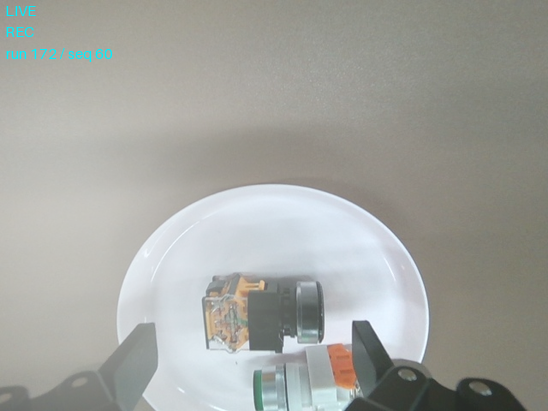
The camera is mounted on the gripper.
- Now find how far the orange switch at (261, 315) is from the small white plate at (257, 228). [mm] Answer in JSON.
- {"estimate_mm": 49}
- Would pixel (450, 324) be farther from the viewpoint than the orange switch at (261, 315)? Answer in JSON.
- {"estimate": true}
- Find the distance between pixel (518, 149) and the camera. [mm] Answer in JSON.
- {"estimate_mm": 191}
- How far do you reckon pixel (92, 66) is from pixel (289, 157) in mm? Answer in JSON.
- {"estimate_mm": 117}
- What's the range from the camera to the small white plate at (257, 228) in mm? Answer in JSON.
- {"estimate_mm": 195}
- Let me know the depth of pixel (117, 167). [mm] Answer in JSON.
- {"estimate_mm": 190}
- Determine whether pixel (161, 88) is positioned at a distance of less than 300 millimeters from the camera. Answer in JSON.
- {"estimate": true}
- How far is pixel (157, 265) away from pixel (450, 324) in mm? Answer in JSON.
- {"estimate_mm": 195}
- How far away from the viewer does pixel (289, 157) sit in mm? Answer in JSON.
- {"estimate_mm": 190}
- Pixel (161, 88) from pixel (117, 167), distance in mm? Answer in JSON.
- {"estimate_mm": 52}
